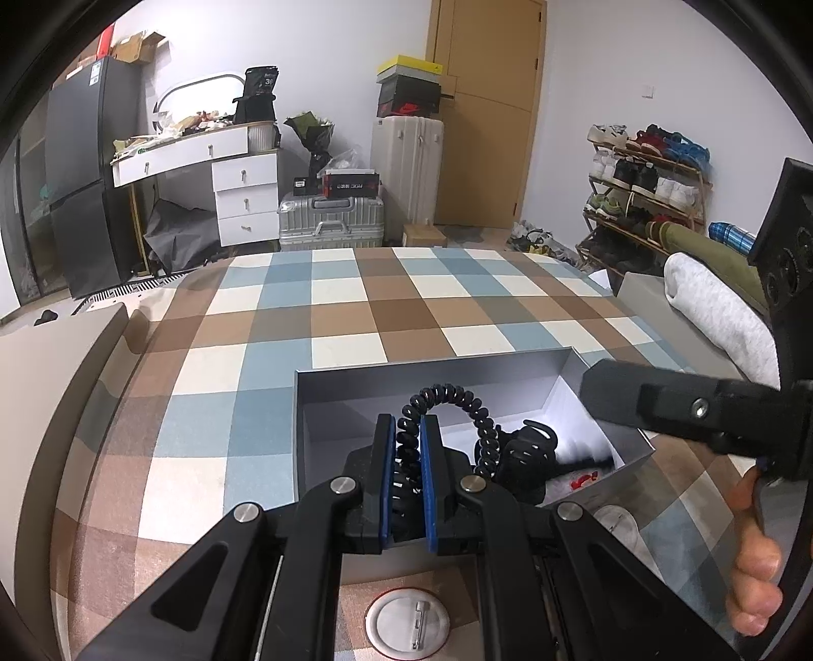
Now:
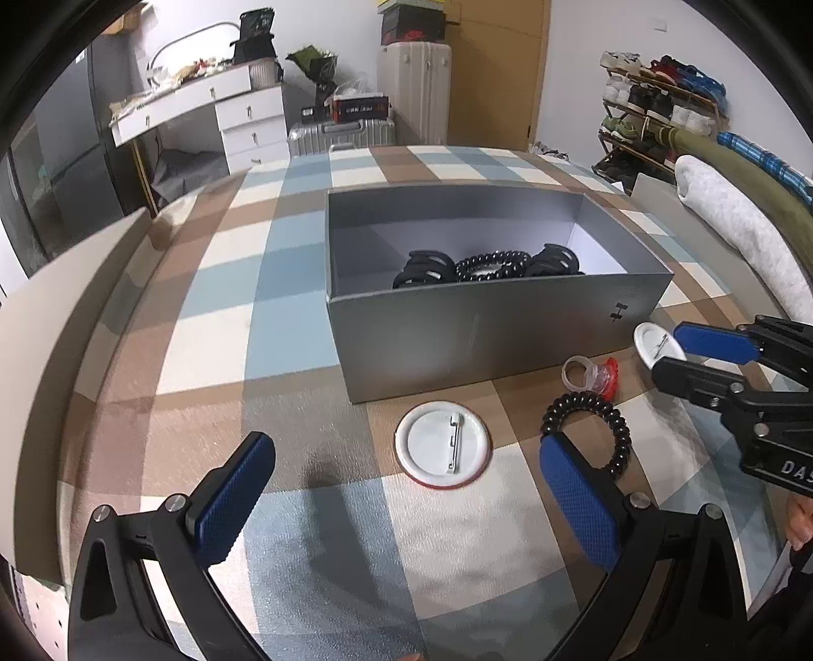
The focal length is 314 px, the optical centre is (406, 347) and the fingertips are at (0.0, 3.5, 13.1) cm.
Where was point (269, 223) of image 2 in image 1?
[244, 348]
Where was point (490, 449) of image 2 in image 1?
[450, 628]
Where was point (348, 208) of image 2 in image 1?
[319, 384]
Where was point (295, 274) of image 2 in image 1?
[266, 426]
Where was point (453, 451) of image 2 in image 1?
[418, 632]
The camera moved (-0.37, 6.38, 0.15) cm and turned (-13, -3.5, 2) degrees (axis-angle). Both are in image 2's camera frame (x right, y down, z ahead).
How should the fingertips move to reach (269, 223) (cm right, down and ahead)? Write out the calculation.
Match in image 1: (244, 348)
Lens distortion: too large to triangulate
Depth: about 26.1 cm
Right of the camera: about -13.0 cm
Down from the camera: about -11.8 cm
Offset = (right, down, depth) - fingertips = (-13.0, -11.8, 26.1) - (0.0, 3.5, 13.1) = (-13.0, -15.3, 13.0) cm
Between the fingers? no
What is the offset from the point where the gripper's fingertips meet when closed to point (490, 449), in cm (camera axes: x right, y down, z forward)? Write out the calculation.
Match in image 1: (450, 628)
Lens distortion: too large to triangulate
Depth: about 13.1 cm
Right of the camera: about 3.7 cm
Down from the camera: about 4.5 cm
Offset = (right, down, depth) - fingertips = (3.7, 4.5, 13.1) - (0.0, 3.5, 13.1) = (3.7, 1.0, 0.0) cm
Between the fingers? maybe
